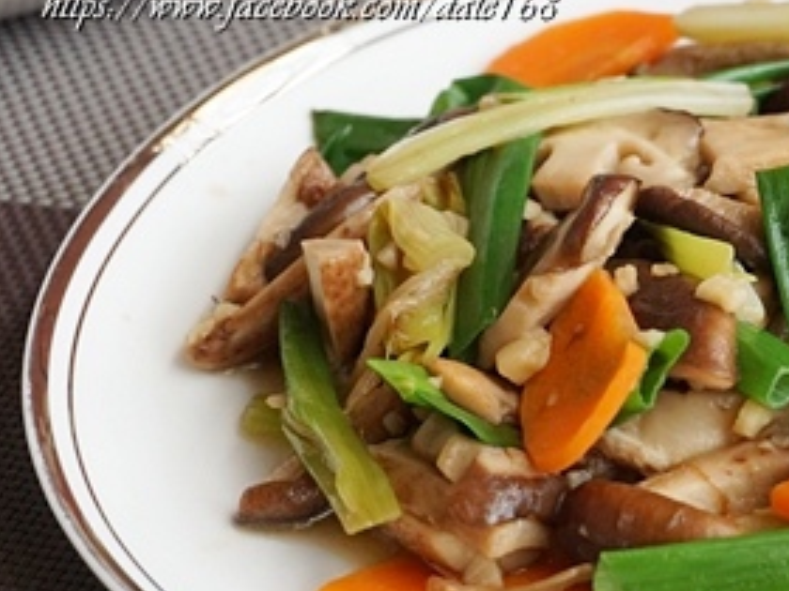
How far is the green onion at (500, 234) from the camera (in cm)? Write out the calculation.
Endpoints: (502, 144), (466, 354)
Real size ≈ 3.6 cm
Size in pixels = √((502 - 466)² + (354 - 144)²) = 213 px
Focal length ≈ 3110 px
Depth = focal length × real size / size in pixels = 3110 × 3.6 / 213 = 52.6 cm
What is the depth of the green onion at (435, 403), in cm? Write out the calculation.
Endpoints: (375, 359), (506, 447)
Real size ≈ 2.5 cm
Size in pixels = √((506 - 375)² + (447 - 359)²) = 158 px
Depth = focal length × real size / size in pixels = 3110 × 2.5 / 158 = 49.2 cm
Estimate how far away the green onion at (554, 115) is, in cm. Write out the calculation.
Endpoints: (365, 167), (747, 86)
Real size ≈ 6.9 cm
Size in pixels = √((747 - 365)² + (167 - 86)²) = 390 px
Depth = focal length × real size / size in pixels = 3110 × 6.9 / 390 = 55.0 cm
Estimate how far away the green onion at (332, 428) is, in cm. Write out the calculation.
Endpoints: (283, 306), (382, 525)
Real size ≈ 3.9 cm
Size in pixels = √((382 - 283)² + (525 - 306)²) = 240 px
Depth = focal length × real size / size in pixels = 3110 × 3.9 / 240 = 50.5 cm
